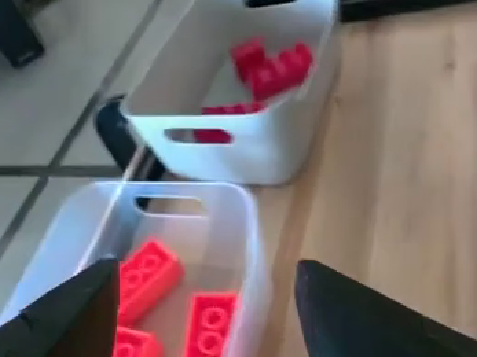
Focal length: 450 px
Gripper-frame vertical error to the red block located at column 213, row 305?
A correction of 10.1 cm down.
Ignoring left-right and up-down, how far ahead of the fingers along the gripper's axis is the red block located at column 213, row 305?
14.7 cm along the approach axis.
